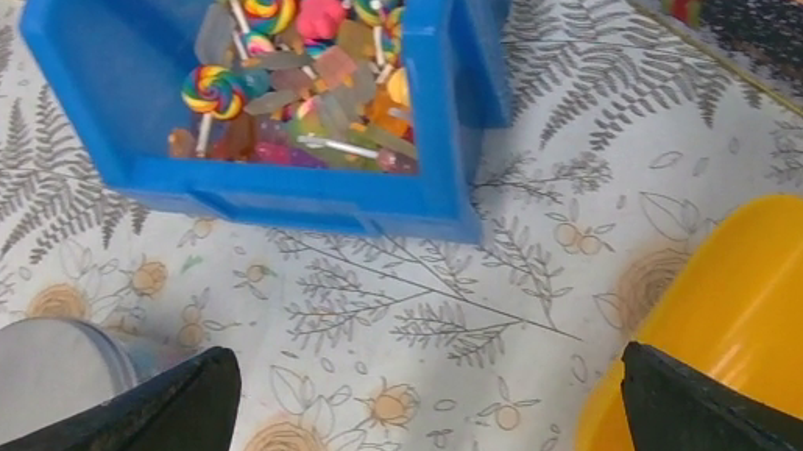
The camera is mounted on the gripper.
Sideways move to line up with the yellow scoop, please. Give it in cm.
9.8 to the right

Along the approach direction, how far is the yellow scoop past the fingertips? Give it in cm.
4.1

